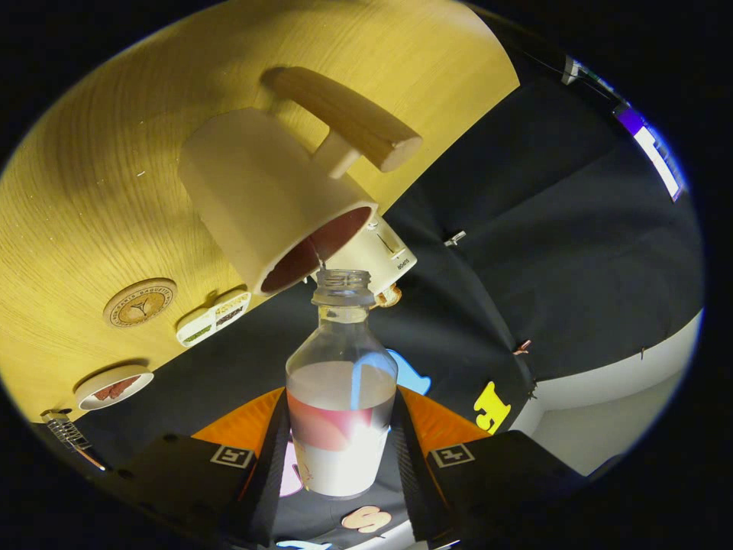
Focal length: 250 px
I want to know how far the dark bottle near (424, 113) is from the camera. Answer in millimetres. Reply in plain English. I can't tell, because I don't see any dark bottle.
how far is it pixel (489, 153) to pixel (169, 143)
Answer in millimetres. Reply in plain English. roughly 1116 millimeters
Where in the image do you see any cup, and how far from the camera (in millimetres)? (279, 203), 89 millimeters
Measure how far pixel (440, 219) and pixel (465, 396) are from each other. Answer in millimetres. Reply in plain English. roughly 947 millimeters
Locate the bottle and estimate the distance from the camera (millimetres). (340, 382), 101 millimeters
